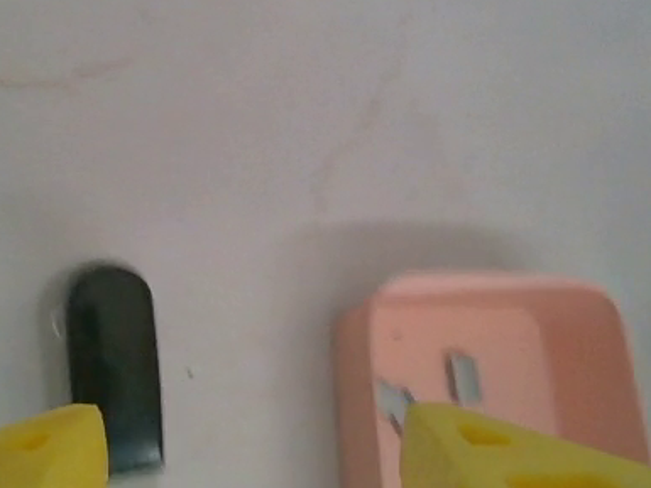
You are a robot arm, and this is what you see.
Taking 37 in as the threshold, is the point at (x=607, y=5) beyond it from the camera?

no

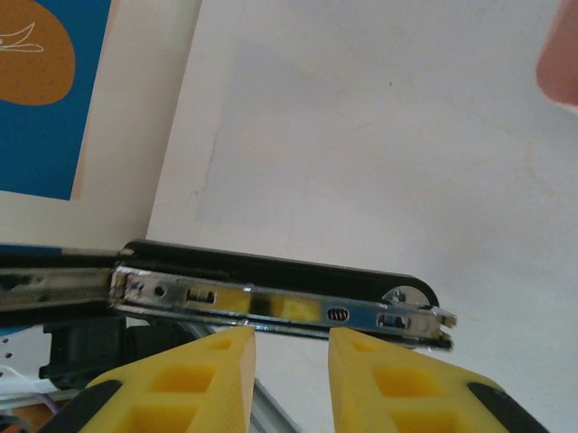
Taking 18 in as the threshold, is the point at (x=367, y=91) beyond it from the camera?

no

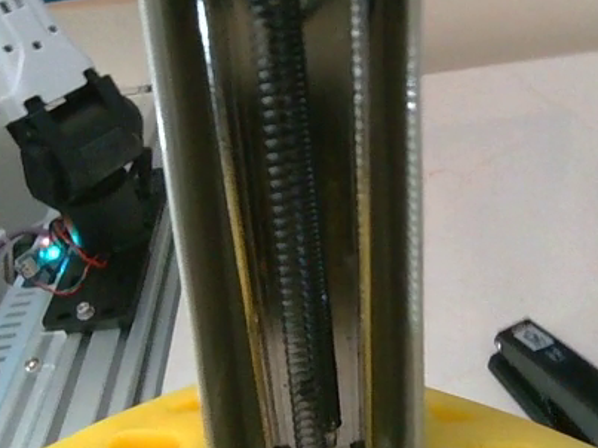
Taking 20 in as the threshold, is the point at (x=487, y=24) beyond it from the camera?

yes

